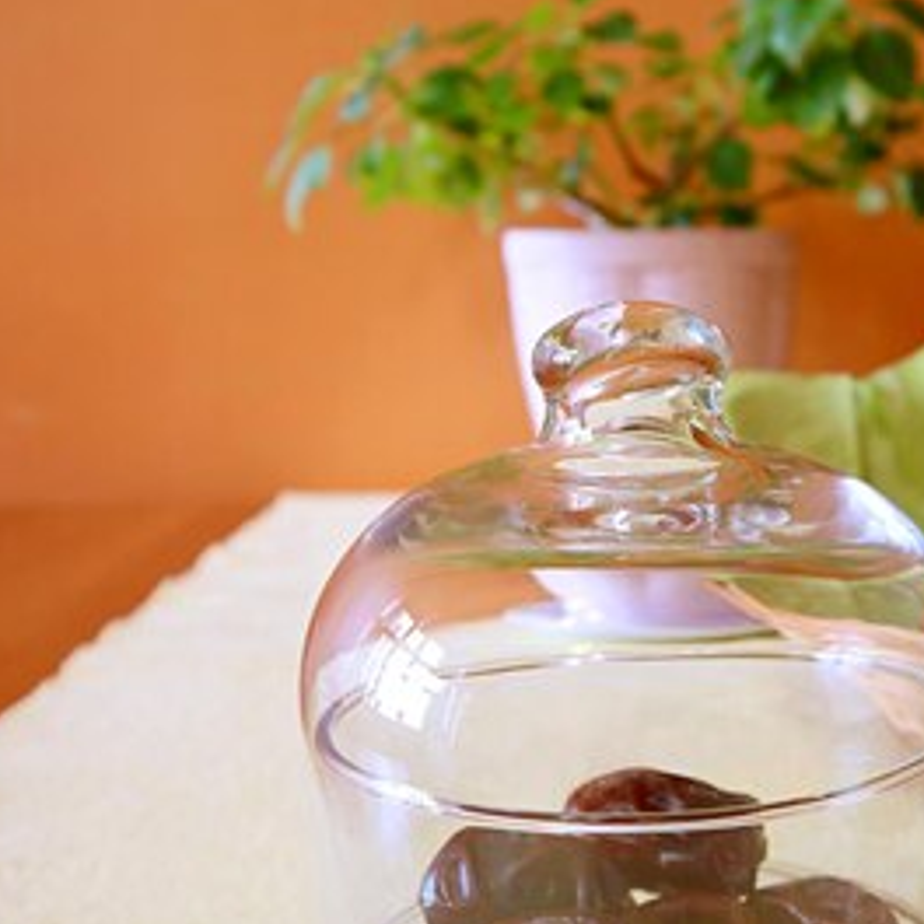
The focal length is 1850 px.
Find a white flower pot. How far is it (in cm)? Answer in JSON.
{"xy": [666, 278], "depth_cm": 64.5}
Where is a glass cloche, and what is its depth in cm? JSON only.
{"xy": [645, 838], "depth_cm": 28.4}
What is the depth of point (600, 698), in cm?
39.3
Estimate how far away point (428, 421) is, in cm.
85.2
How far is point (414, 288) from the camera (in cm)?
84.3
